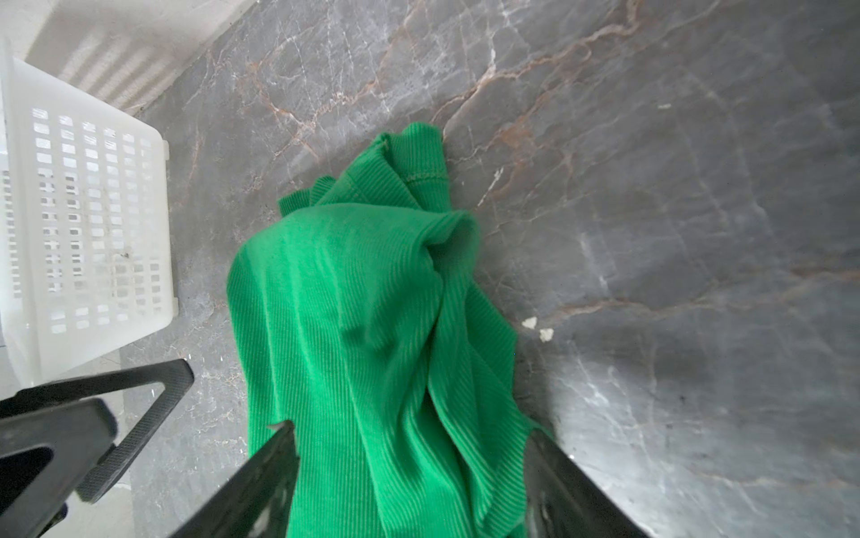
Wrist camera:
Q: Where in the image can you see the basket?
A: 93,223
